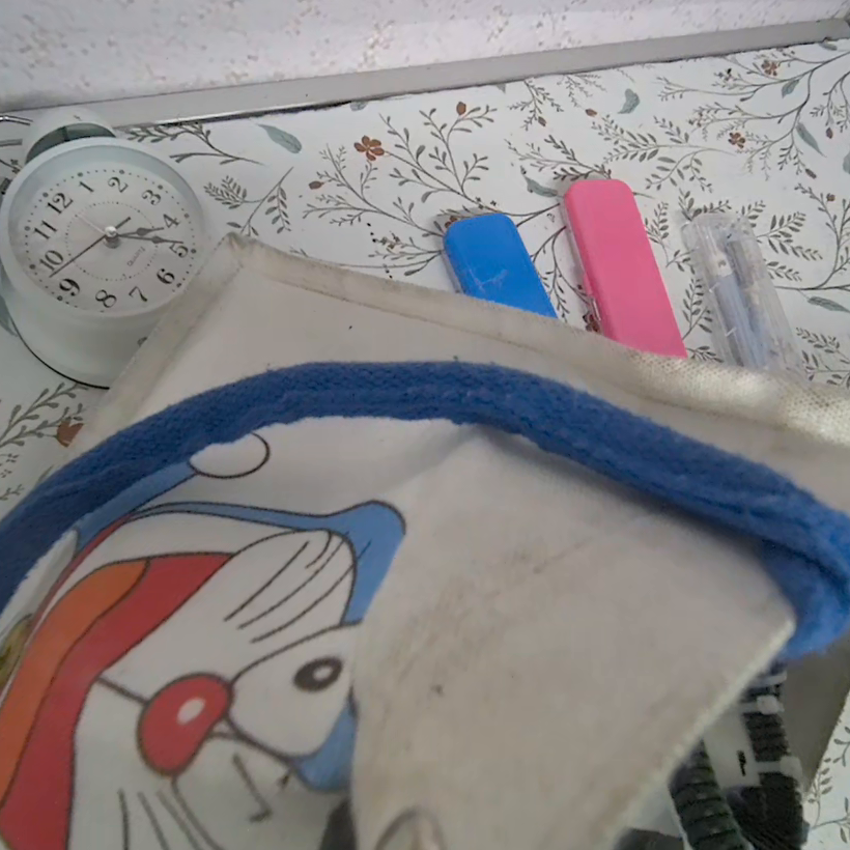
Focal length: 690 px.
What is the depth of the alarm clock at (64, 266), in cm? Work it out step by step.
Actual size ≈ 10.9 cm
Endpoints: (16, 333), (148, 152)
Size in pixels = √((148 - 16)² + (333 - 152)²) = 224 px
Distance from the camera = focal length · actual size / size in pixels = 690 · 10.9 / 224 = 33.6 cm
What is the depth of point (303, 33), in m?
0.45
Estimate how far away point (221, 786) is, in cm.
12.2
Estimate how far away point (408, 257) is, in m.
0.43
